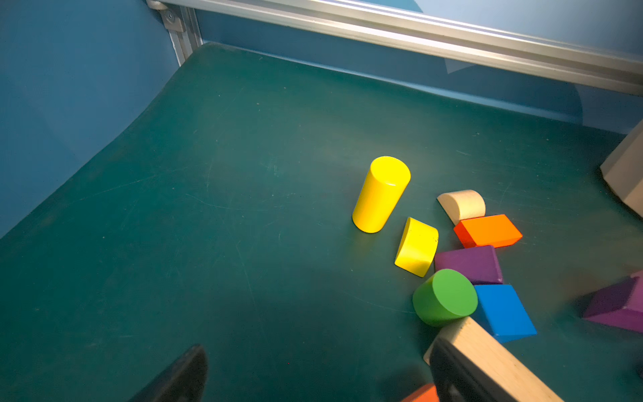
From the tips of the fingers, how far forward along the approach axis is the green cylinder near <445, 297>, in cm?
4.4cm more.

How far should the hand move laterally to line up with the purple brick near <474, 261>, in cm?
Roughly 11.9cm right.

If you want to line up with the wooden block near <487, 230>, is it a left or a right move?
Looks like right.

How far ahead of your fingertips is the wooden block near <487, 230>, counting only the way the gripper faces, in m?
0.110m forward.

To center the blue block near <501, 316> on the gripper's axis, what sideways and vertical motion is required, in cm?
It's 11.6cm right and 2.7cm down in the gripper's frame.

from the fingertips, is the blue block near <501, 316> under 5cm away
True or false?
False.

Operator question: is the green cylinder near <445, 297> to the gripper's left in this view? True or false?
False.

